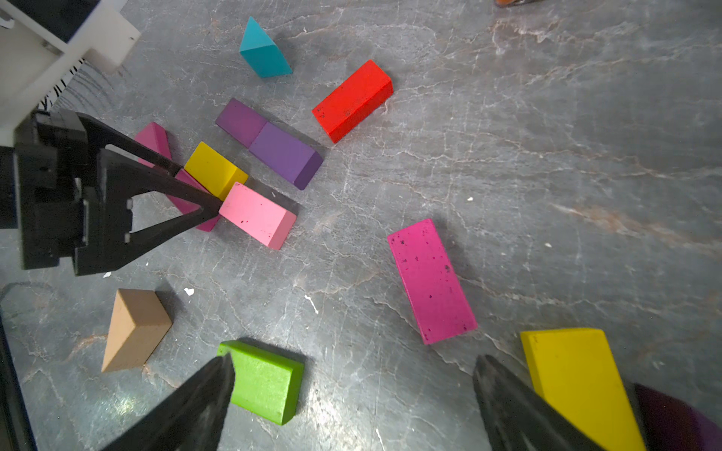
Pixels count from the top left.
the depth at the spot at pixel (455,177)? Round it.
17 cm
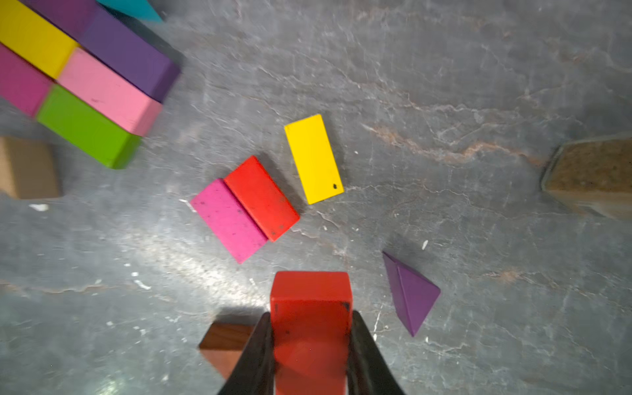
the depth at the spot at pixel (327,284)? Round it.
9 cm
